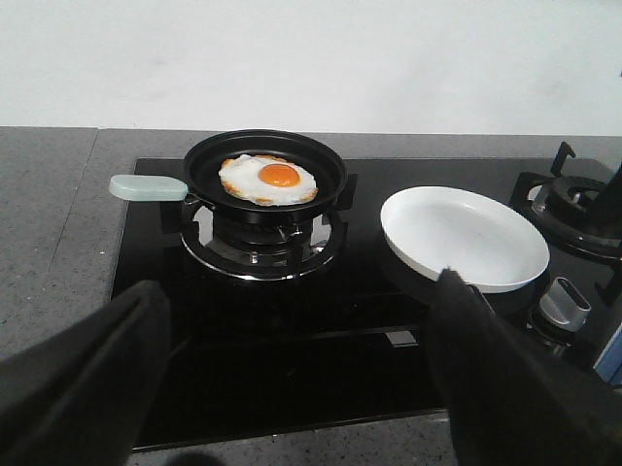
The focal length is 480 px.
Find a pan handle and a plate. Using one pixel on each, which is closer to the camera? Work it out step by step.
Pan handle: at (126, 186), depth ≈ 36.8 cm
Plate: at (439, 227), depth ≈ 57.1 cm
Comparison: 36.8 < 57.1
Closer: pan handle
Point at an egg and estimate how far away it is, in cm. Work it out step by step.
Position in the image: (264, 180)
Edges: (219, 178), (314, 182)
Span in the image = √((314 - 219)² + (182 - 178)²) = 95 px
Physical span ≈ 9.7 cm
Distance from the camera = focal length · physical span / span in the image = 480 · 9.7 / 95 = 49.0 cm
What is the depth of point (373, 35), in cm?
70.4
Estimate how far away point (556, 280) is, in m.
0.451
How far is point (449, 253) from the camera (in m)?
0.529
